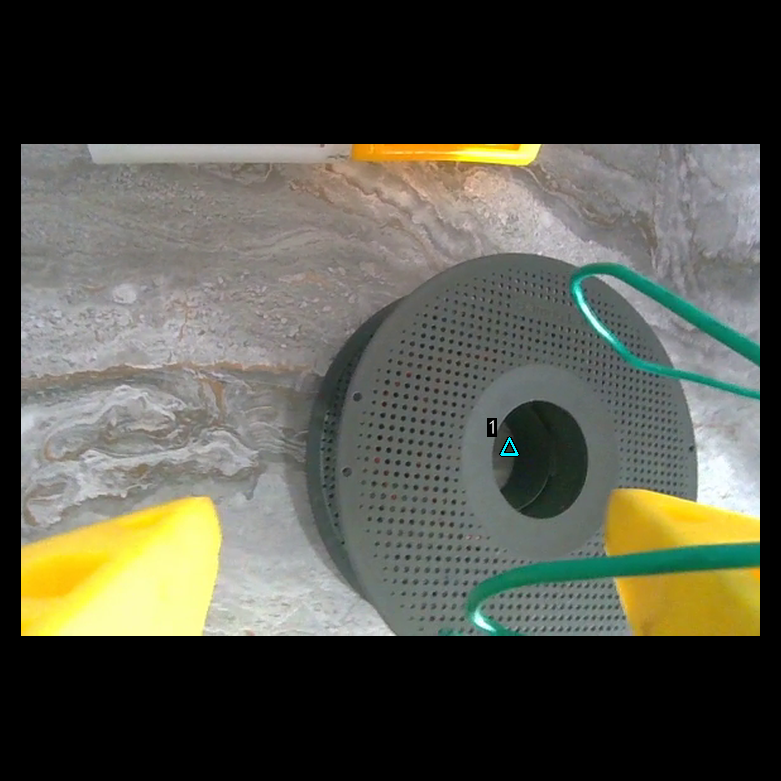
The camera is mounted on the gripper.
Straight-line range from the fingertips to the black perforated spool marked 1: 219 mm.
